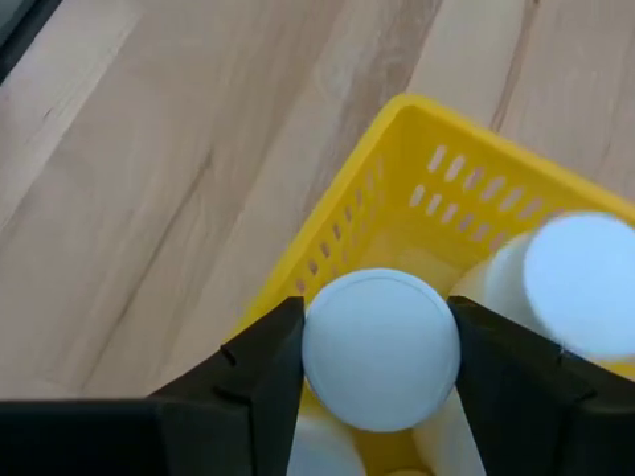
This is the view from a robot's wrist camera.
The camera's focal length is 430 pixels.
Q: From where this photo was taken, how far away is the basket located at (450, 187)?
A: 0.152 m
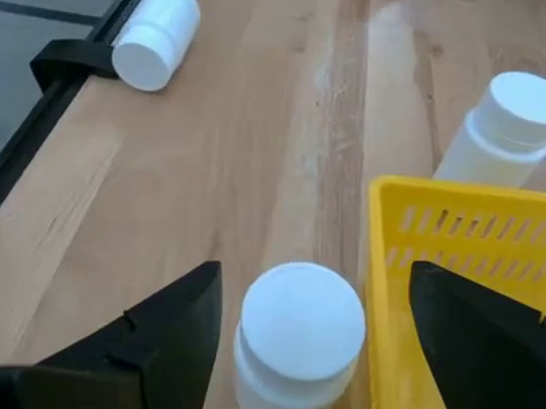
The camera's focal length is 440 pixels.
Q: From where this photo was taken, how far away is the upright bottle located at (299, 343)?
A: 0.119 m
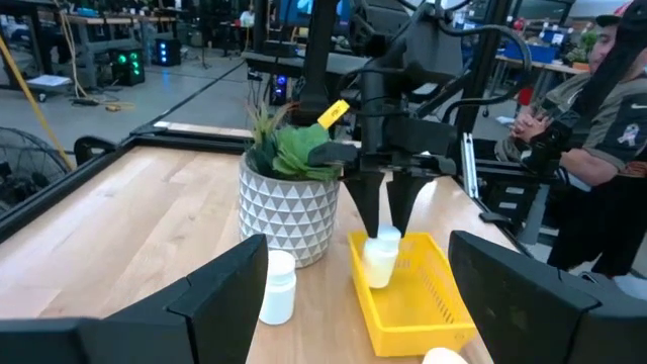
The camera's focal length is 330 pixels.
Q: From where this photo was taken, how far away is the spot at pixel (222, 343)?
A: 0.072 m
